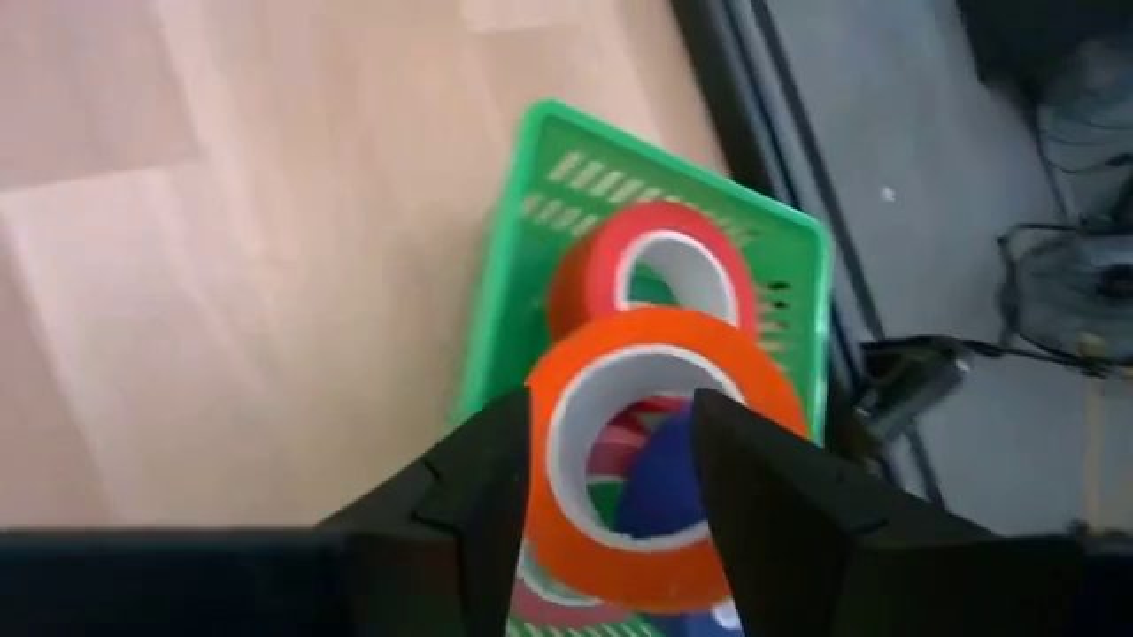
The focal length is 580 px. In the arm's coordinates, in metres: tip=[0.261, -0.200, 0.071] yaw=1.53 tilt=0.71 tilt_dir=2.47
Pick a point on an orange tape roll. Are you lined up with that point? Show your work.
Orange tape roll: at (650, 448)
Spot straight below the gripper: (583, 418)
Error right in the image ≈ 0.019 m
Error up in the image ≈ -0.006 m
Image right, in the arm's axes = (cos(yaw), sin(yaw)) = (cos(1.53), sin(1.53)) = (0.041, 0.999)
Image up, in the arm's axes = (-sin(yaw), cos(yaw)) = (-0.999, 0.041)
Move = error right × image right + error up × image up = 0.019 × (0.041, 0.999) + (-0.006) × (-0.999, 0.041) = (0.007, 0.019) m
Target = tip + move = (0.261, -0.200) + (0.007, 0.019) = (0.268, -0.181) m
Length of the move = √(0.007² + 0.019²) = 0.02025 m
Lined up (within 0.02 m)? 0.02025 ≥ 0.02, so no
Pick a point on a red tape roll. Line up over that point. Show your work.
Red tape roll: at (654, 264)
Spot straight below the gripper: (583, 418)
Error right in the image ≈ 0.037 m
Error up in the image ≈ 0.046 m
Image right, in the arm's axes = (cos(yaw), sin(yaw)) = (cos(1.53), sin(1.53)) = (0.041, 0.999)
Image up, in the arm's axes = (-sin(yaw), cos(yaw)) = (-0.999, 0.041)
Move = error right × image right + error up × image up = 0.037 × (0.041, 0.999) + 0.046 × (-0.999, 0.041) = (-0.044, 0.039) m
Target = tip + move = (0.261, -0.200) + (-0.044, 0.039) = (0.217, -0.161) m
Length of the move = √((-0.044)² + 0.039²) = 0.059 m
Lined up already (within 0.02 m)? 0.059 ≥ 0.02, so no
